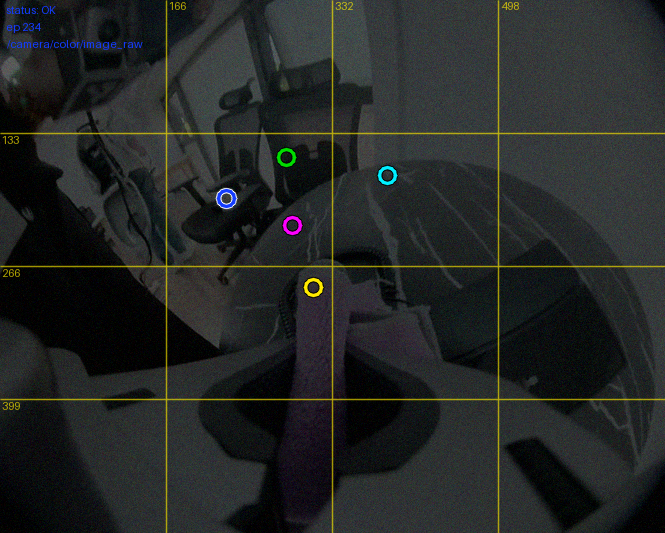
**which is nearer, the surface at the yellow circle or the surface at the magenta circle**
The surface at the yellow circle.

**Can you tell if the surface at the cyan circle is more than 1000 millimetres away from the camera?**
Nope.

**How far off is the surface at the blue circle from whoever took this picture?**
Roughly 965 millimetres.

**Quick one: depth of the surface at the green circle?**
Roughly 812 millimetres.

